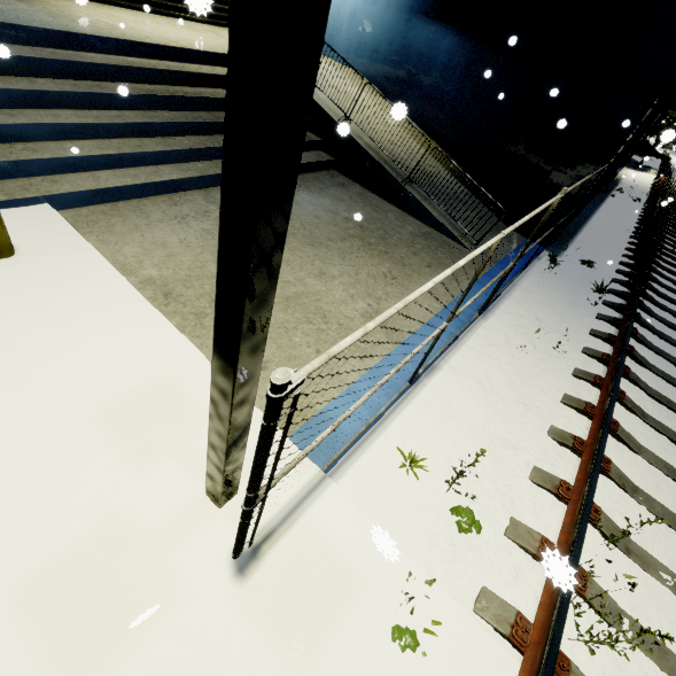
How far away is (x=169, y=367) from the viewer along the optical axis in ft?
11.8

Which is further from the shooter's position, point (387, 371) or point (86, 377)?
point (387, 371)

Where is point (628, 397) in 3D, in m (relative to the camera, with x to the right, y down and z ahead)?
(4.18, 0.86, 5.19)

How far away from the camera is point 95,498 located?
8.82ft

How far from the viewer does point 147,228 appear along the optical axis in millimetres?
5277

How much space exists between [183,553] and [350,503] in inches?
51.3

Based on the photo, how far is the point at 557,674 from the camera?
260 centimetres

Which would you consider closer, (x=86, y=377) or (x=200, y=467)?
(x=200, y=467)

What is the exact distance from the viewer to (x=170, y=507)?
2757 mm

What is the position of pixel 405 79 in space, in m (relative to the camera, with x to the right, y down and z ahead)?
(1.95, -7.37, 10.31)

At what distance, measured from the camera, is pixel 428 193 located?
27.4ft

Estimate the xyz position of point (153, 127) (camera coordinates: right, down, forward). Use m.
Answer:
(-3.12, -3.57, 6.25)

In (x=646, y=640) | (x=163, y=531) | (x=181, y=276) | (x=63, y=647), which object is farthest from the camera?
(x=181, y=276)

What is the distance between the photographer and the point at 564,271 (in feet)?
27.4

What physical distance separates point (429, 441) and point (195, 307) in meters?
3.12

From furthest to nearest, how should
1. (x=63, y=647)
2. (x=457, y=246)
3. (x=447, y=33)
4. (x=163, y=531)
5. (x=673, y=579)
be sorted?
(x=447, y=33)
(x=457, y=246)
(x=673, y=579)
(x=163, y=531)
(x=63, y=647)

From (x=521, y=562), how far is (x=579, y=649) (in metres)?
0.62

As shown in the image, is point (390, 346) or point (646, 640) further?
point (390, 346)

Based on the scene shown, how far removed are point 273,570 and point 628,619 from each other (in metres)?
3.02

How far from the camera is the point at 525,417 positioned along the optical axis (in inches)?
180

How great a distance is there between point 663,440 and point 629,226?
35.9ft

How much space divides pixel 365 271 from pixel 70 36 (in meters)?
6.05

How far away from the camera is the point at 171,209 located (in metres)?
5.79
